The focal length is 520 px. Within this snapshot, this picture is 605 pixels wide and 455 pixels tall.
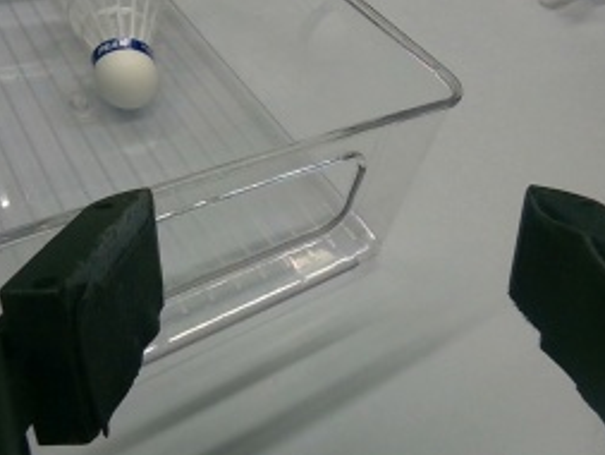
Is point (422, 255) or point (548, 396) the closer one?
point (548, 396)

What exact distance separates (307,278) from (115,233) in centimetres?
11.4

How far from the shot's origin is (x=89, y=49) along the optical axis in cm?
22.6

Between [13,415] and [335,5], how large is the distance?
6.66 inches

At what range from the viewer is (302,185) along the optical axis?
225 millimetres

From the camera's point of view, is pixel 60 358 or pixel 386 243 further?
pixel 386 243

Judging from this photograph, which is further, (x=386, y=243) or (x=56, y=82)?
(x=56, y=82)

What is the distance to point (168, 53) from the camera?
0.271m

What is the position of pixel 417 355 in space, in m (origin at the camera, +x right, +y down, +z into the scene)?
(0.040, 0.045, 0.181)

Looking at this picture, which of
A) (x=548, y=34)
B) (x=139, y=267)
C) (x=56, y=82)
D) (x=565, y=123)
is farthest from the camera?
(x=548, y=34)

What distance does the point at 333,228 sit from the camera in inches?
8.33

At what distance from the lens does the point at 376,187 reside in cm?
17.1

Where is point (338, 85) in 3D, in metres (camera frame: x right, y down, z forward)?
(0.019, -0.076, 0.281)

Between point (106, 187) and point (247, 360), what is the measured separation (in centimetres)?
9.0

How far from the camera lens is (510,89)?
313mm

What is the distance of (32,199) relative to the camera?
0.194 metres

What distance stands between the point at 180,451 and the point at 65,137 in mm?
140

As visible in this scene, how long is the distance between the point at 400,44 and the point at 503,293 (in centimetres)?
10.6

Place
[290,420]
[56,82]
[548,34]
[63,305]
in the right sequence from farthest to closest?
[548,34] → [56,82] → [290,420] → [63,305]

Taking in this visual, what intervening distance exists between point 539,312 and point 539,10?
0.382 metres

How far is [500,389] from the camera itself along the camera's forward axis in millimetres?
178

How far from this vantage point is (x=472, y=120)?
11.10 inches

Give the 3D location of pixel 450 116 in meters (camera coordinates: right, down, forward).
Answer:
(0.080, -0.060, 0.282)
